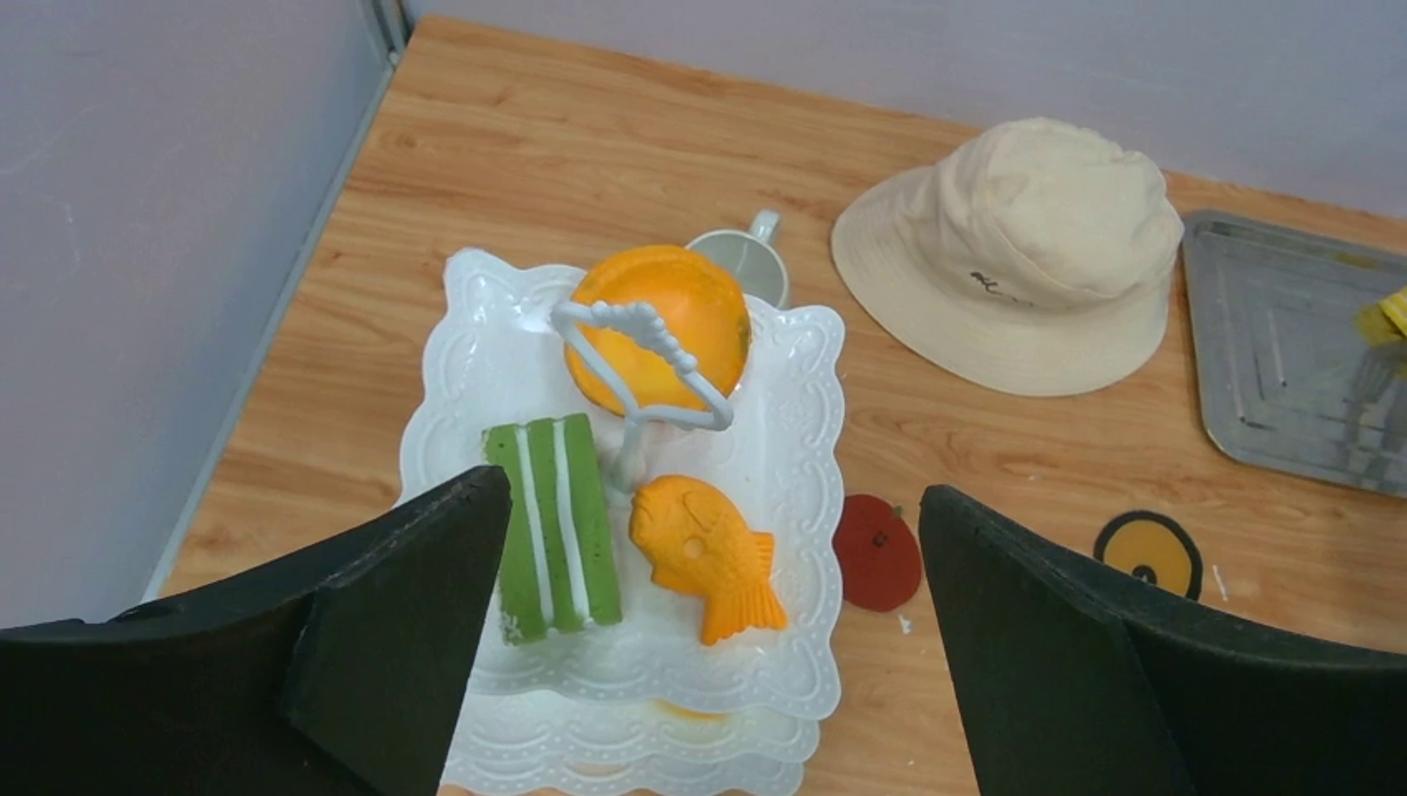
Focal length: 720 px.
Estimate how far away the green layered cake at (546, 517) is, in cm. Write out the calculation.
True size ≈ 6.3 cm
Edges: (533, 421), (563, 631)
Apparent size = sqrt((563 - 533)^2 + (631 - 421)^2) = 212 px
Depth = focal length * true size / apparent size = 720 * 6.3 / 212 = 21.4 cm
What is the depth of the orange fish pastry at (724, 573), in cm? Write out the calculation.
True size ≈ 6.0 cm
Edges: (651, 482), (768, 628)
Apparent size = sqrt((768 - 651)^2 + (628 - 482)^2) = 187 px
Depth = focal length * true size / apparent size = 720 * 6.0 / 187 = 23.1 cm
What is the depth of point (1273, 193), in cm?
70.6
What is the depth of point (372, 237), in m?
0.561
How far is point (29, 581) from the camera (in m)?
0.394
